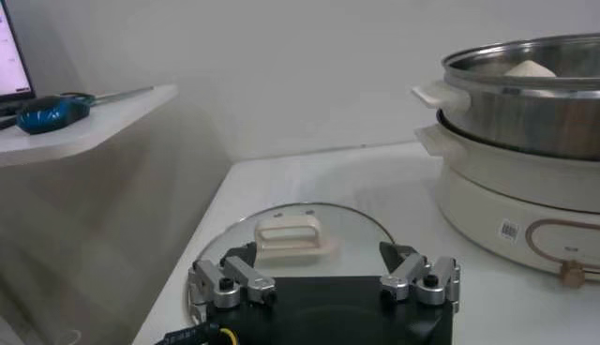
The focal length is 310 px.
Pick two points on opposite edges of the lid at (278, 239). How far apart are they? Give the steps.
True size: about 27.1 cm
Opposite edges: (212, 241), (392, 238)
Apparent size = sqrt((392 - 212)^2 + (241 - 238)^2) = 180 px
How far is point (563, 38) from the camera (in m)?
0.45
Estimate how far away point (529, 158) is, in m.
0.29
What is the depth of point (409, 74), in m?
0.66
